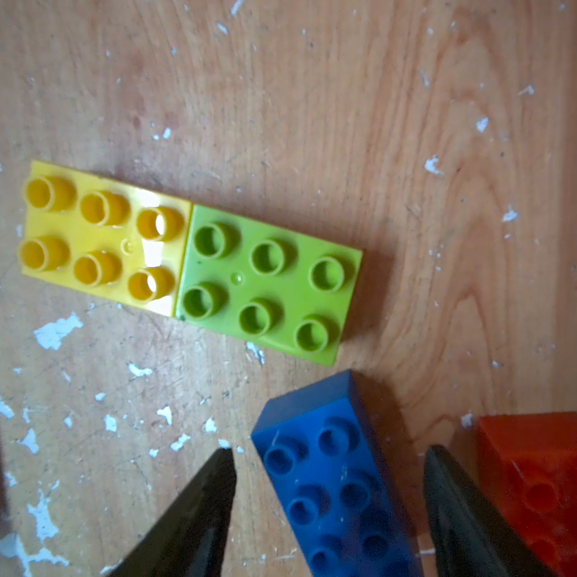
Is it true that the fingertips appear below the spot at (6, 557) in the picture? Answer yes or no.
No.
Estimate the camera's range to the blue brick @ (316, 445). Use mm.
92
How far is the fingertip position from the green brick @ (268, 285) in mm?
53
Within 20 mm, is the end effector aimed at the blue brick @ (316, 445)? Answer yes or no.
Yes.
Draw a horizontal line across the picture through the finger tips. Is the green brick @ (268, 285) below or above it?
Above.
